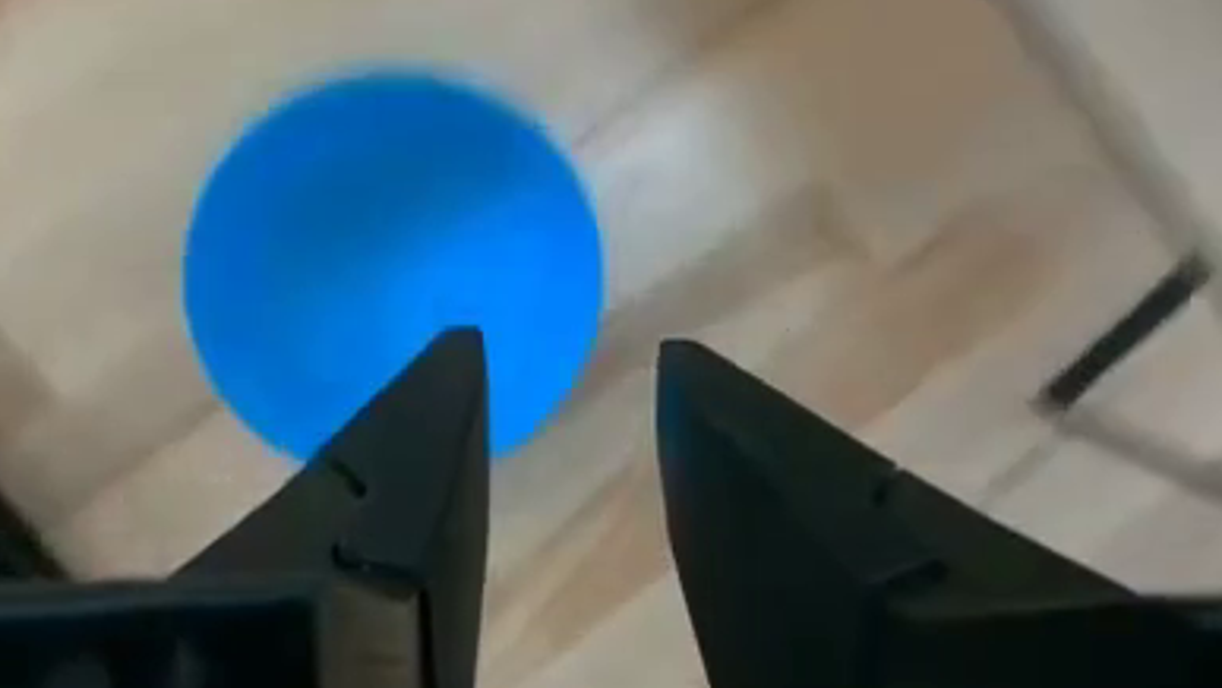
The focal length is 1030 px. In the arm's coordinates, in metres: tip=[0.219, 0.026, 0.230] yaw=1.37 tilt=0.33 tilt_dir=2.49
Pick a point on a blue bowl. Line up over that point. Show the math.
Blue bowl: pixel (396, 219)
Spot straight below the gripper: (424, 230)
Offset right in the image ≈ -0.009 m
Offset up in the image ≈ 0.004 m
Image right, in the arm's axes = (cos(yaw), sin(yaw)) = (cos(1.37), sin(1.37)) = (0.199, 0.980)
Image up, in the arm's axes = (-sin(yaw), cos(yaw)) = (-0.980, 0.199)
Move = offset right · image right + offset up · image up = -0.009 · (0.199, 0.980) + 0.004 · (-0.980, 0.199) = (-0.006, -0.008) m
Target = tip + move = (0.219, 0.026) + (-0.006, -0.008) = (0.213, 0.018) m
Length of the move = √((-0.006)² + (-0.008)²) = 0.010 m
Lined up before moving (within 0.02 m)? 0.010 < 0.02, so yes
